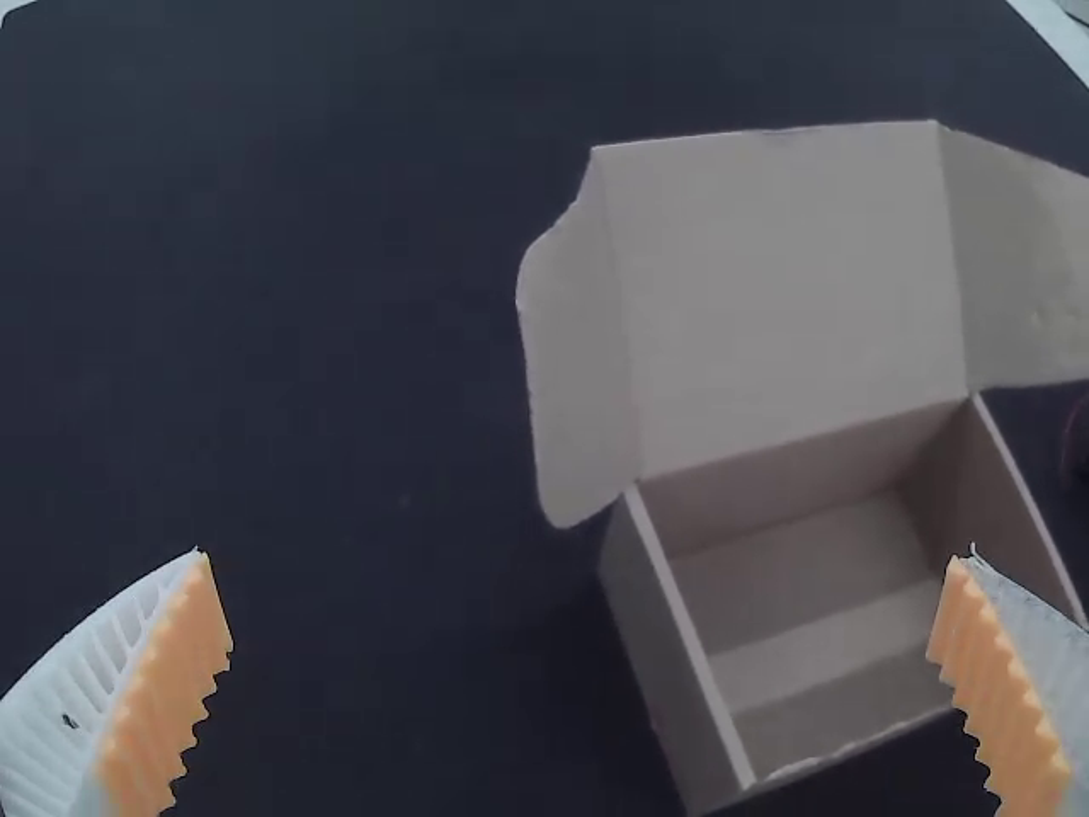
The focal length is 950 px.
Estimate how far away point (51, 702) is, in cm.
9.1
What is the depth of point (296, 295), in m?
0.502
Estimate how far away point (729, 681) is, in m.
0.410
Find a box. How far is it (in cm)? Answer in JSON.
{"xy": [769, 319], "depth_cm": 35.9}
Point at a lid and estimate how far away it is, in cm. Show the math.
Position in the image: (739, 293)
Endpoints: (790, 131), (823, 430)
Span in the image = √((823 - 790)² + (430 - 131)²) = 301 px
Physical span ≈ 12.2 cm
Depth = focal length · physical span / span in the image = 950 · 12.2 / 301 = 38.5 cm
